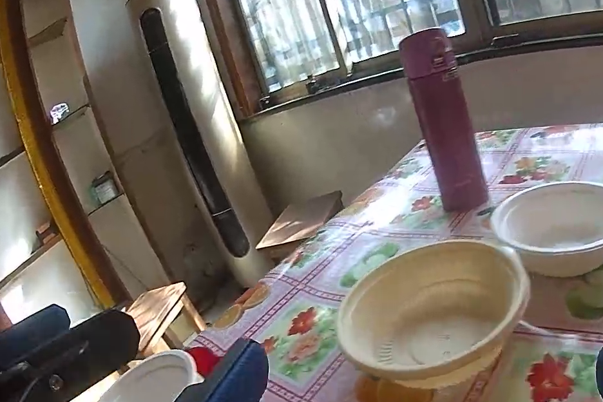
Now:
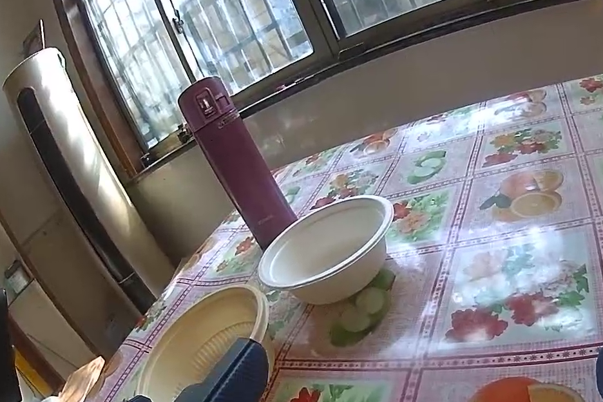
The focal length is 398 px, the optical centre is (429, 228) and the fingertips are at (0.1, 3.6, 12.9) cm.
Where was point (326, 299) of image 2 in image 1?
[563, 272]
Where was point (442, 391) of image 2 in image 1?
out of view
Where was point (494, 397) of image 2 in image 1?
out of view
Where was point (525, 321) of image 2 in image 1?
out of view
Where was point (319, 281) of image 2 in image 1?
[580, 253]
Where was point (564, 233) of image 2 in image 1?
out of view
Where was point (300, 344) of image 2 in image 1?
[532, 311]
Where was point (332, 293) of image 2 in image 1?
[575, 267]
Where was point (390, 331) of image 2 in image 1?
out of view
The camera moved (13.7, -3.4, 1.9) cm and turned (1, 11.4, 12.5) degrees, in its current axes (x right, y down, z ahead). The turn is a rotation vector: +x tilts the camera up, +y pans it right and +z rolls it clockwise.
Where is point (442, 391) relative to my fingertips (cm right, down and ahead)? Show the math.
In image 1: out of view, so can't triangulate
Depth by eye ~ 21.7 cm
Right of the camera ~ 0.8 cm
Down from the camera ~ 9.5 cm
Offset = (right, down, depth) - fingertips = (0.8, 9.5, 21.7) - (0.1, 3.6, 12.9) = (0.7, 5.9, 8.8) cm
Between the fingers? no
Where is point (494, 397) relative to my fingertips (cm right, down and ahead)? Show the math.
In image 1: out of view, so can't triangulate
Depth by eye ~ 20.2 cm
Right of the camera ~ 3.6 cm
Down from the camera ~ 9.2 cm
Offset = (right, down, depth) - fingertips = (3.6, 9.2, 20.2) - (0.1, 3.6, 12.9) = (3.5, 5.6, 7.3) cm
Between the fingers? no
